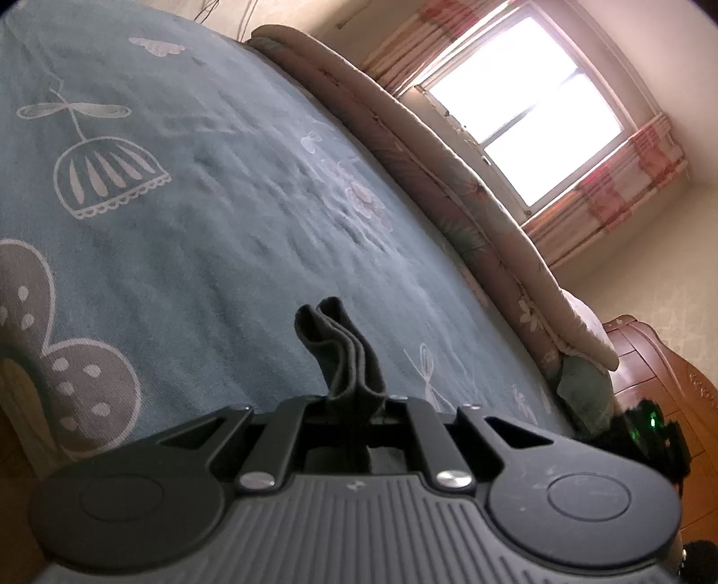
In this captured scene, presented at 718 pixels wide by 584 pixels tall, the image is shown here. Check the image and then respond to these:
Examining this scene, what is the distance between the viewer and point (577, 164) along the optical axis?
82.55 inches

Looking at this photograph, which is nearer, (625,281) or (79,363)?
(79,363)

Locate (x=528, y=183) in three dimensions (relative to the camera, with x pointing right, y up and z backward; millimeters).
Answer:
(1391, 965, -2293)

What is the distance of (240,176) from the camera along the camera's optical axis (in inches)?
11.85

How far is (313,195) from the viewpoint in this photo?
1.333 feet

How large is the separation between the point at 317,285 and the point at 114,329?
180 millimetres

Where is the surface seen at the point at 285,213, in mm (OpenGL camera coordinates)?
(-70, 92, -326)

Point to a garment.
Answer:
[345, 359]

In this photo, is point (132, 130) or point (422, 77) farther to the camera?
point (422, 77)

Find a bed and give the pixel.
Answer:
[215, 215]

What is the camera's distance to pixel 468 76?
2058 mm

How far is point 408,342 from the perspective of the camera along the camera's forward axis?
357 mm

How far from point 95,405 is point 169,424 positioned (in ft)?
0.121

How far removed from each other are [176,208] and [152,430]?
0.520ft

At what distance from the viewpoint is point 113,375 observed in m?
0.121

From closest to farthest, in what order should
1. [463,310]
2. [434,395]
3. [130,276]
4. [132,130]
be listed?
[130,276] < [132,130] < [434,395] < [463,310]

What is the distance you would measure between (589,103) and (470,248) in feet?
7.520

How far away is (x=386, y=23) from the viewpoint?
5.939 feet

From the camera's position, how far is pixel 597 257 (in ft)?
7.072

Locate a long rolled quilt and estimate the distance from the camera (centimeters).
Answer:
[453, 179], 94.5 centimeters

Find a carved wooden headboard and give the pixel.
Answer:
(663, 359)

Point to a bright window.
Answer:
[530, 112]
